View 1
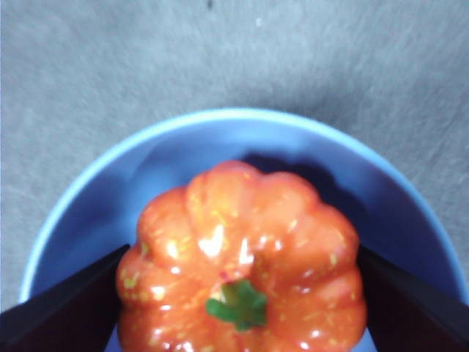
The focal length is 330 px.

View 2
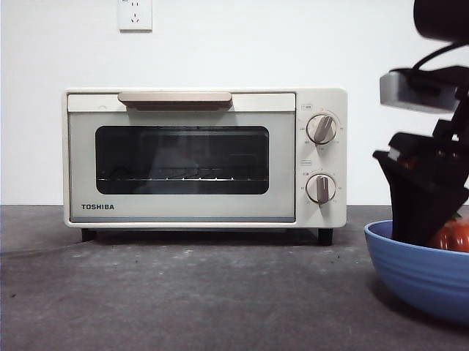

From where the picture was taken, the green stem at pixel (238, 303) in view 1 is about 9cm away.
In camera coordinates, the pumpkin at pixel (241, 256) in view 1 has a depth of 9cm.
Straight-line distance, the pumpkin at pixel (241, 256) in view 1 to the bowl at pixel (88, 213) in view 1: 6cm.
